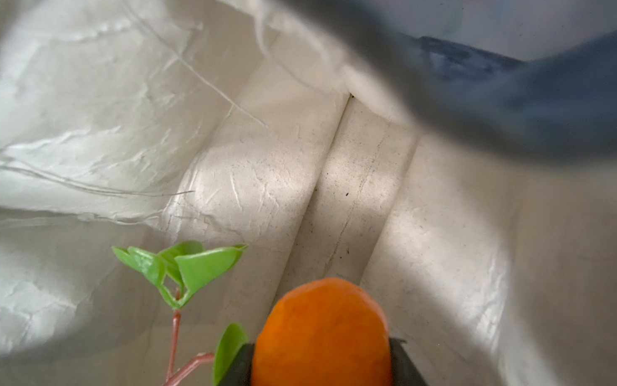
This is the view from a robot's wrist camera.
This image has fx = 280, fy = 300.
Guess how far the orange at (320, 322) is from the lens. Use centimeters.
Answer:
I'd estimate 8.1 cm.
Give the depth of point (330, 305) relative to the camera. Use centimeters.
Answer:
Approximately 8.5 cm.
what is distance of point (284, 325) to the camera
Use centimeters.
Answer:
About 8.3 cm.
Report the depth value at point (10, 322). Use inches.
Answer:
Its depth is about 5.9 in.
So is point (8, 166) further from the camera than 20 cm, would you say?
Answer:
no
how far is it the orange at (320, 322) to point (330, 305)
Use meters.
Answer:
Around 0.006 m.
